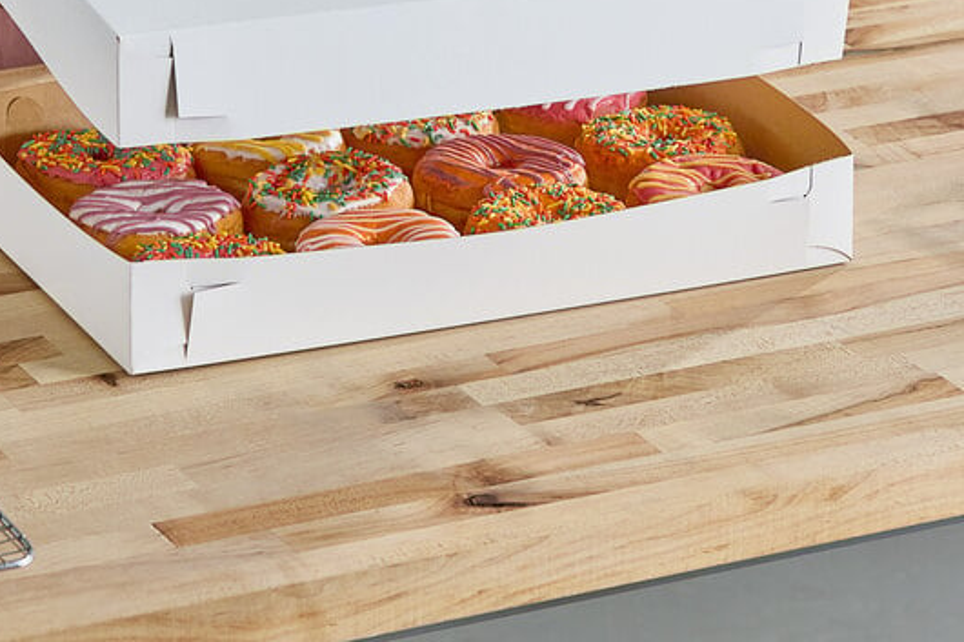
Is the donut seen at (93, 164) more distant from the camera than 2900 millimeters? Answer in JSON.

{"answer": false}

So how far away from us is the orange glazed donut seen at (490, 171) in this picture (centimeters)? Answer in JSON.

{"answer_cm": 190.8}

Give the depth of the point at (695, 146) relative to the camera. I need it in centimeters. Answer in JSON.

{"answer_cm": 195.2}

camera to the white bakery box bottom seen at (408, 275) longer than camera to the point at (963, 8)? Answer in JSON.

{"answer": false}

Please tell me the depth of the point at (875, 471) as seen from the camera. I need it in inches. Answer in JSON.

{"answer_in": 65.9}

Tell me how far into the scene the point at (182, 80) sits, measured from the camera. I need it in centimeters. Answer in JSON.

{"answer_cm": 168.2}

